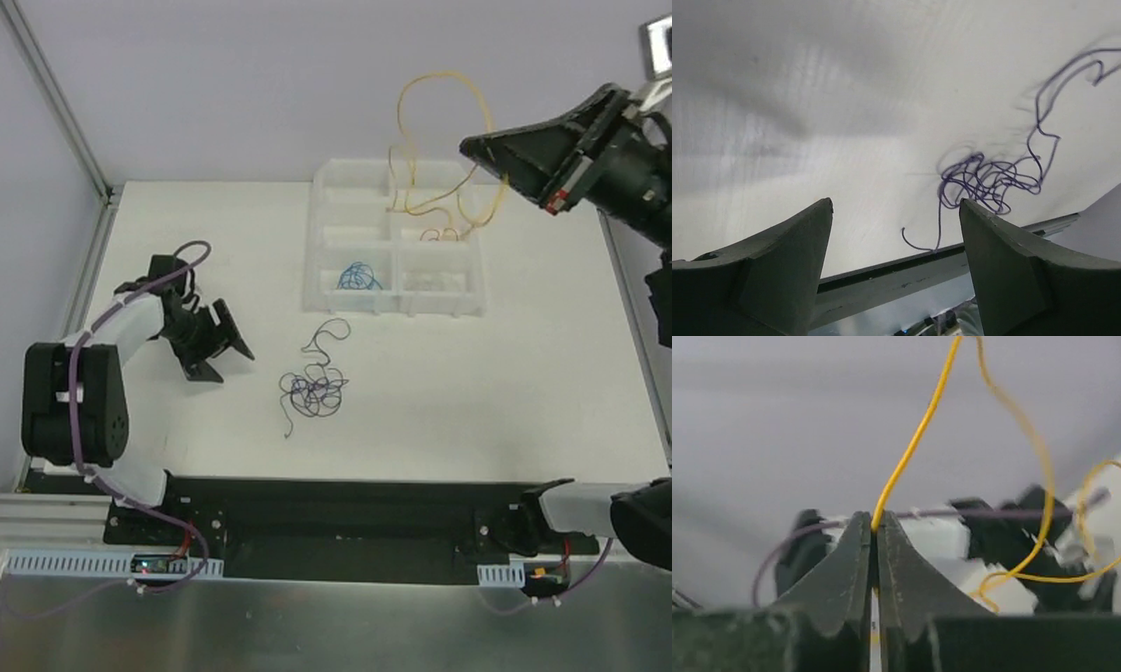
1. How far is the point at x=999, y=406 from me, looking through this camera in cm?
93.9
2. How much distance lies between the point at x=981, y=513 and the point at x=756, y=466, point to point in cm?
42.7
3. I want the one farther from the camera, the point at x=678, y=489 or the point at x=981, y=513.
point at x=678, y=489
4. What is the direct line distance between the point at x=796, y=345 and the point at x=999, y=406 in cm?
41.1
